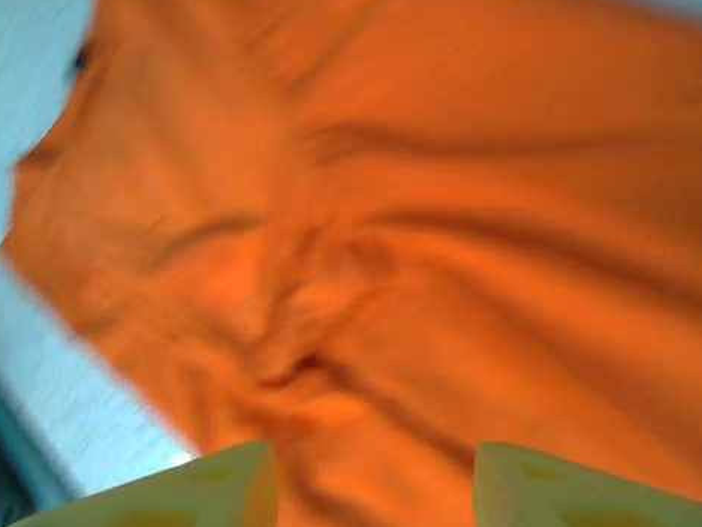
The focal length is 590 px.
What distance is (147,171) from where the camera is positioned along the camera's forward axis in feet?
0.953

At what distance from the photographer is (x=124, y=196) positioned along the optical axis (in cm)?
30.1

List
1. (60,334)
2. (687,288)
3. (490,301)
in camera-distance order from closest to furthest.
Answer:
(687,288)
(490,301)
(60,334)

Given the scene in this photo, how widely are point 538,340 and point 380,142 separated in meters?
0.089

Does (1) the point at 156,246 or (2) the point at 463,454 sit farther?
(1) the point at 156,246

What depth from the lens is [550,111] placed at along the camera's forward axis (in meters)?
0.176

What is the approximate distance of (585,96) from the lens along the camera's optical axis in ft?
0.559

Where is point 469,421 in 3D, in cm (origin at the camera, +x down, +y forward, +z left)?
(5.2, 19.1, -3.9)

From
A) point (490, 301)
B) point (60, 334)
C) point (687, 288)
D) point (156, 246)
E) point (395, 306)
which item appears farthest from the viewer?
point (60, 334)

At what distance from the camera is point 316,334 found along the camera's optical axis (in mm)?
222

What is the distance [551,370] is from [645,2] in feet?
0.361

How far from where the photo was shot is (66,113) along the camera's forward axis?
324 mm

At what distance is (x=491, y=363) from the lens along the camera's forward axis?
18.5 cm

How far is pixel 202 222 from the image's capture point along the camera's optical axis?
0.266 meters

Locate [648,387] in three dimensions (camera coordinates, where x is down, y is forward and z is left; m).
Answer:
(0.035, 0.161, -0.083)

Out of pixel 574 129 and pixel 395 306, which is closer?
pixel 574 129

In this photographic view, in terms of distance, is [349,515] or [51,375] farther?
[51,375]

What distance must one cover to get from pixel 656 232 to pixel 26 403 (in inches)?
14.30

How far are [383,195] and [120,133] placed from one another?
0.165m

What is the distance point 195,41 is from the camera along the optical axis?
0.889 feet

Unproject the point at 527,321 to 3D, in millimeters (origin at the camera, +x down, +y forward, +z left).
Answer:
(18, 180, -55)

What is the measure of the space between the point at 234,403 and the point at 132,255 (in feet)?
0.319

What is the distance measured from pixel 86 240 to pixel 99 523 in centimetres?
27.8
